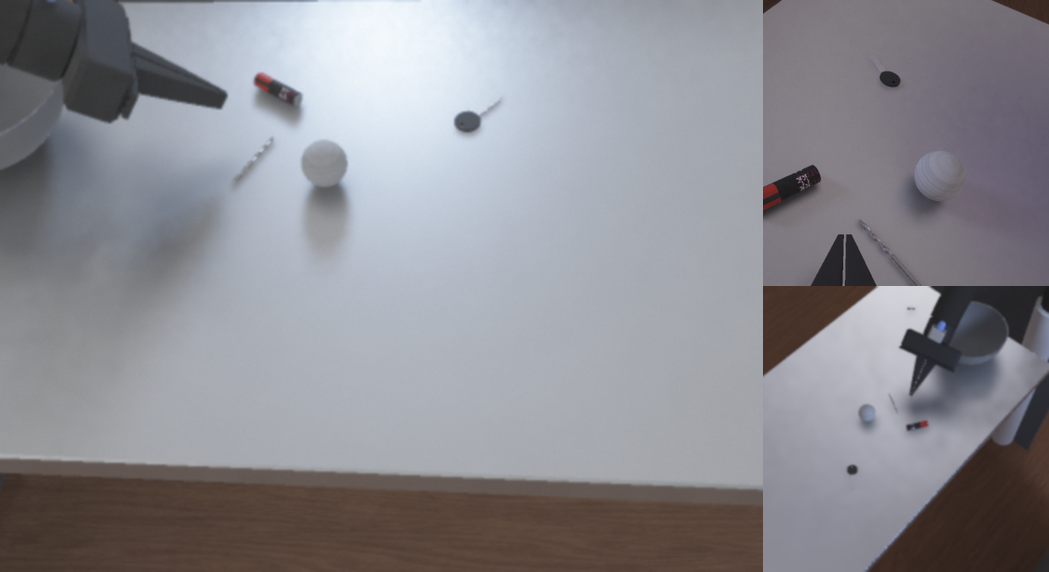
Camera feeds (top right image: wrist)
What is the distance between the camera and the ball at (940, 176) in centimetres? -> 21.3
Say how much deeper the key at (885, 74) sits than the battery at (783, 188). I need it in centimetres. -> 13.7
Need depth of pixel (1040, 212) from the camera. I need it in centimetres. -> 27.8
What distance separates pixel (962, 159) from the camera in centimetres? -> 28.4
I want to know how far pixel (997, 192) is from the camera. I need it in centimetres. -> 27.3
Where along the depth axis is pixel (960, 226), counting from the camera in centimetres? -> 23.5
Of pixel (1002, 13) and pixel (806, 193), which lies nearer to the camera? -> pixel (806, 193)
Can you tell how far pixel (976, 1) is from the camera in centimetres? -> 56.8
